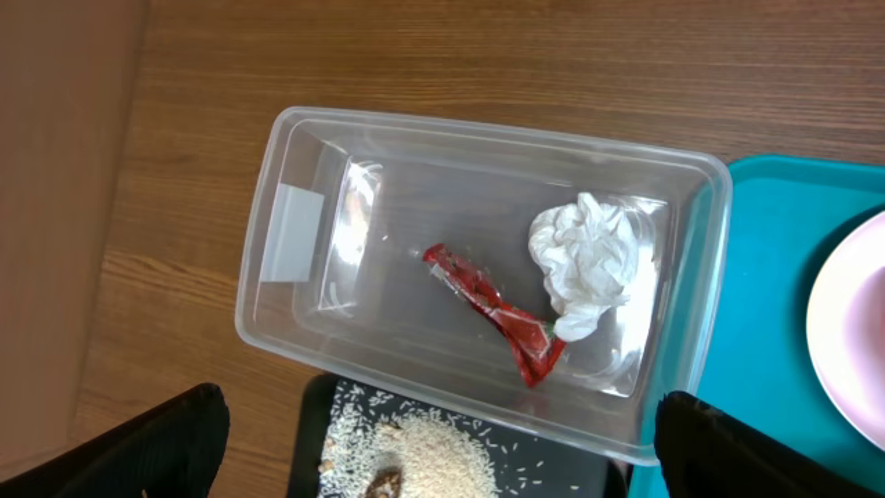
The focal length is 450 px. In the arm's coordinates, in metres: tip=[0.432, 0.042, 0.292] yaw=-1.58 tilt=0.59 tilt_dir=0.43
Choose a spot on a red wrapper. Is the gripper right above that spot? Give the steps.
Red wrapper: pixel (535, 346)
Spot straight below the gripper: (535, 318)
Offset right in the image ≈ 0.000 m
Offset up in the image ≈ -0.023 m
Image right, in the arm's axes = (cos(yaw), sin(yaw)) = (cos(-1.58), sin(-1.58)) = (-0.009, -1.000)
Image up, in the arm's axes = (-sin(yaw), cos(yaw)) = (1.000, -0.009)
Move = offset right · image right + offset up · image up = 0.000 · (-0.009, -1.000) + (-0.023) · (1.000, -0.009) = (-0.023, 0.000) m
Target = tip + move = (0.432, 0.042) + (-0.023, 0.000) = (0.409, 0.042) m
Length of the move = √((-0.023)² + 0.000²) = 0.023 m
Lined up (within 0.02 m)? 0.023 ≥ 0.02, so no
